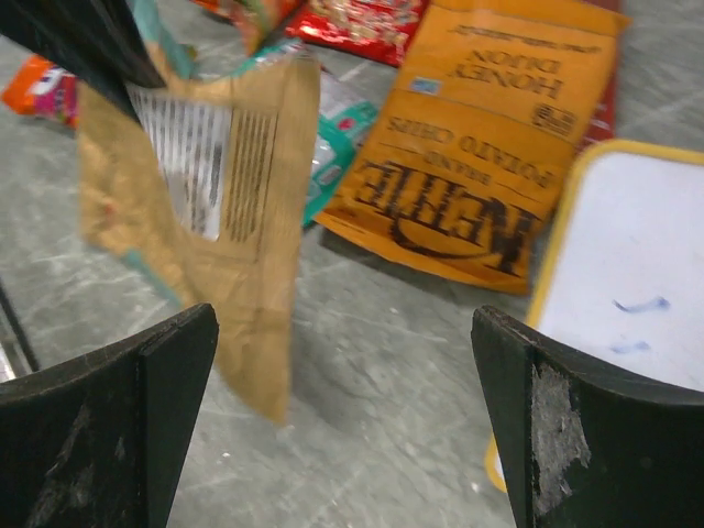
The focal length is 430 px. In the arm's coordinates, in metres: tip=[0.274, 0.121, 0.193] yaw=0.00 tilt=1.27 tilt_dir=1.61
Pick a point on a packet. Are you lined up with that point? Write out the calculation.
Packet: pixel (370, 30)
Going straight down, the gripper lands at: (384, 377)
Gap right in the image ≈ -0.007 m
Gap up in the image ≈ 0.330 m
Image right, in the arm's axes = (cos(yaw), sin(yaw)) = (cos(0.00), sin(0.00)) = (1.000, 0.000)
Image up, in the arm's axes = (-sin(yaw), cos(yaw)) = (0.000, 1.000)
Move = gap right · image right + gap up · image up = -0.007 · (1.000, 0.000) + 0.330 · (0.000, 1.000) = (-0.007, 0.330) m
New position = tip + move = (0.274, 0.121) + (-0.007, 0.330) = (0.267, 0.451) m
Distance to move = √((-0.007)² + 0.330²) = 0.330 m
Lined up (within 0.02 m)? 0.330 ≥ 0.02, so no
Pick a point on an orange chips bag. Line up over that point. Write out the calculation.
Orange chips bag: pixel (451, 187)
Going straight down, the gripper lands at: (384, 377)
Gap right in the image ≈ 0.056 m
Gap up in the image ≈ 0.137 m
Image right, in the arm's axes = (cos(yaw), sin(yaw)) = (cos(0.00), sin(0.00)) = (1.000, 0.000)
Image up, in the arm's axes = (-sin(yaw), cos(yaw)) = (0.000, 1.000)
Move = gap right · image right + gap up · image up = 0.056 · (1.000, 0.000) + 0.137 · (0.000, 1.000) = (0.056, 0.137) m
New position = tip + move = (0.274, 0.121) + (0.056, 0.137) = (0.330, 0.258) m
Distance to move = √(0.056² + 0.137²) = 0.148 m
Already lined up (within 0.02 m)? 0.148 ≥ 0.02, so no
